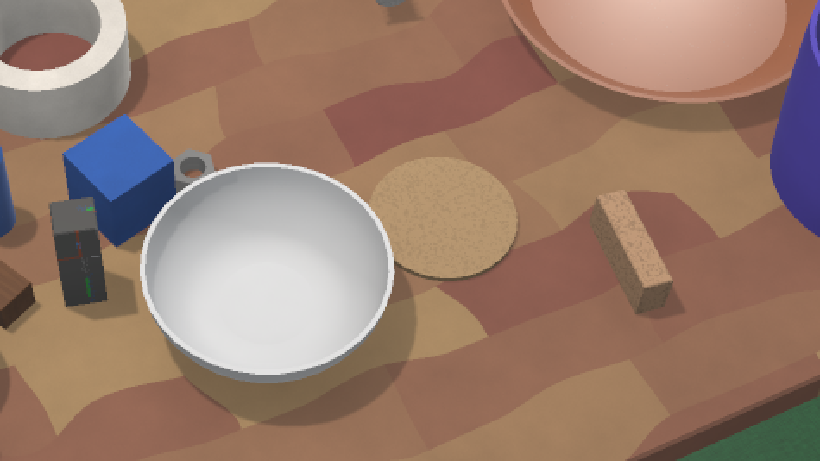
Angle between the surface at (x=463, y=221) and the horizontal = 0 deg
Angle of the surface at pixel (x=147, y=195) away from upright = 0 deg
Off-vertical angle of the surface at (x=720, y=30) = 90 deg
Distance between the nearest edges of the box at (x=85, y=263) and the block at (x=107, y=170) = 17 mm
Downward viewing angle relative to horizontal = 54 deg
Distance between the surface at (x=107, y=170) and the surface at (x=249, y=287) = 110 mm
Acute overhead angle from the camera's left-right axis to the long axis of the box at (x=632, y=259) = 71 deg
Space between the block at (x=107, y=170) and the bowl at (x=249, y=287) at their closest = 19 mm
